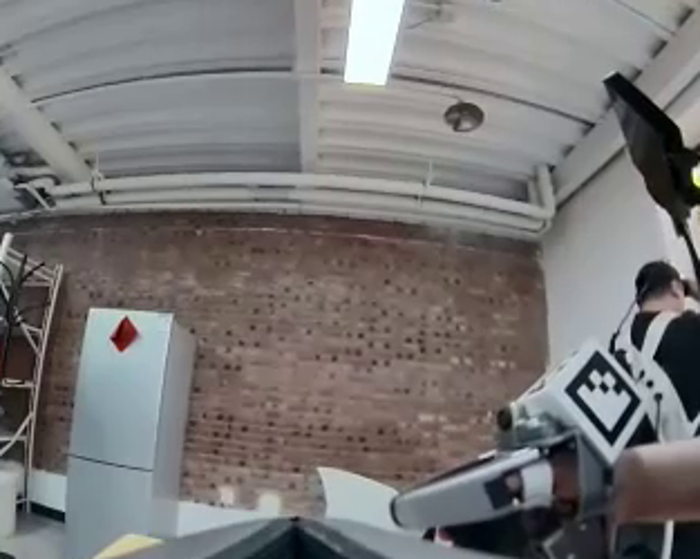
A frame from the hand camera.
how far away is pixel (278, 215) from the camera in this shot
252 cm
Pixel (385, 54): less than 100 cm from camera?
no
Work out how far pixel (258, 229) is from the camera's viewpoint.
246 cm
